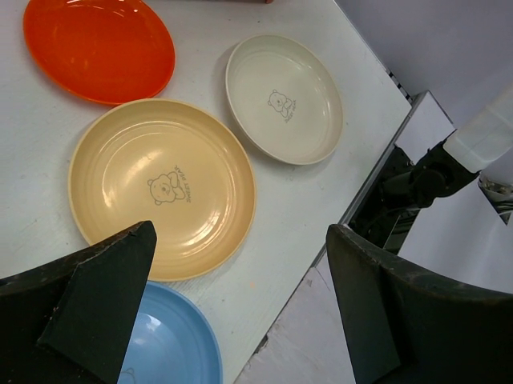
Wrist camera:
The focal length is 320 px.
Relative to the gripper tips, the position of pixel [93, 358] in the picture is lower.
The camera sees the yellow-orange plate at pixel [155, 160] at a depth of 35 centimetres.
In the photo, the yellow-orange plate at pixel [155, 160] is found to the left of the gripper.
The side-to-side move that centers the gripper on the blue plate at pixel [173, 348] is 7 centimetres left.
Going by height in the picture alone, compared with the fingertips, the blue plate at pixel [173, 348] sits lower.
